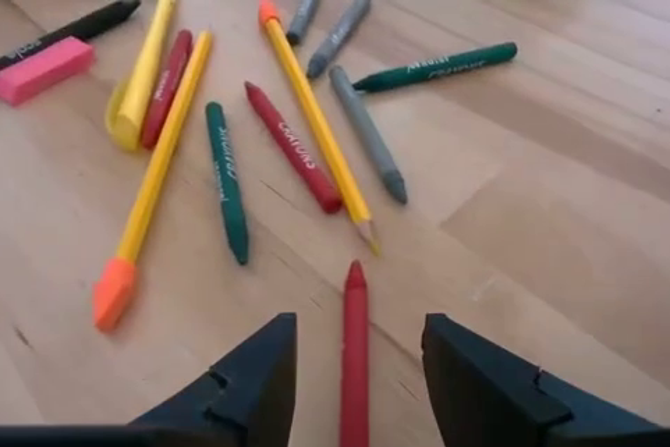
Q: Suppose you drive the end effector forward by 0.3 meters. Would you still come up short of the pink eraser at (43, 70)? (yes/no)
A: no
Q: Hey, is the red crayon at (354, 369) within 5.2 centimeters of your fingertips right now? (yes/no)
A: yes
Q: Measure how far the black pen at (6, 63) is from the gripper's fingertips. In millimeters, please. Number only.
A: 235
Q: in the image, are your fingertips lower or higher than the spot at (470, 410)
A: higher
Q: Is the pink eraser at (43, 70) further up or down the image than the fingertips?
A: up
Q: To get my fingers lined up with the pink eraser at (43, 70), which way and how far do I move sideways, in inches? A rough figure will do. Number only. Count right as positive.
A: -6
